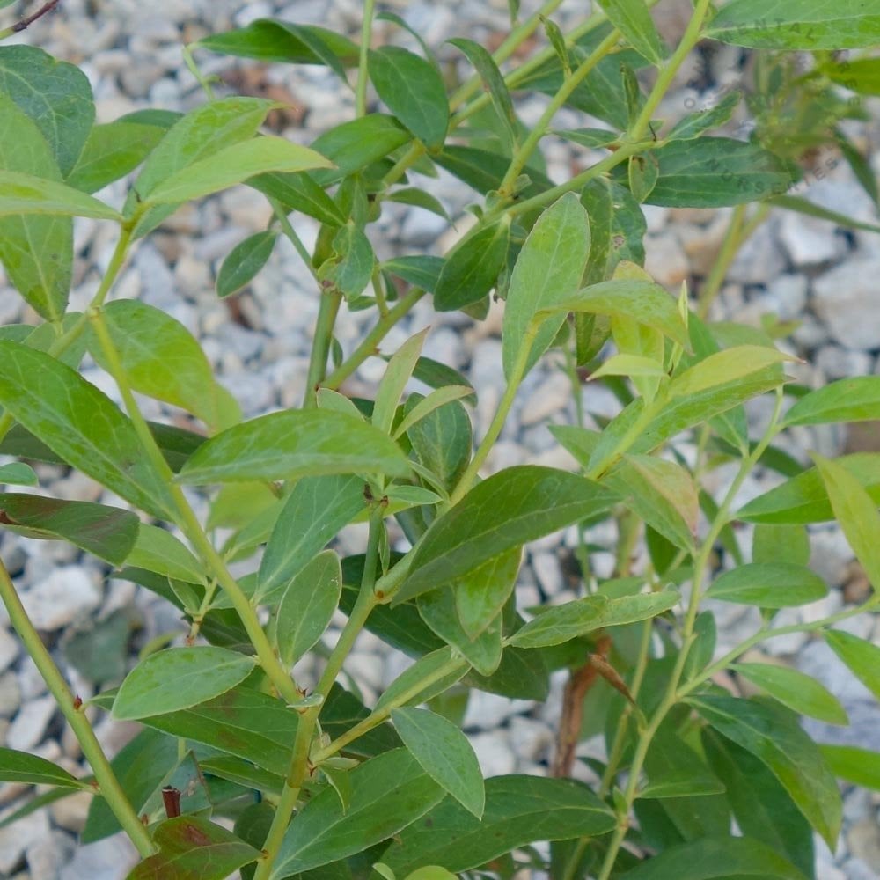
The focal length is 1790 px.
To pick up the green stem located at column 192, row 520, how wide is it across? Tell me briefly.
Just about 0.5 centimeters.

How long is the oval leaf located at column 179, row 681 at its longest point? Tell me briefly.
Approximately 3.7 centimeters.

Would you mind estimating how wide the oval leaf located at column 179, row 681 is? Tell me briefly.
1.5 centimeters or so.

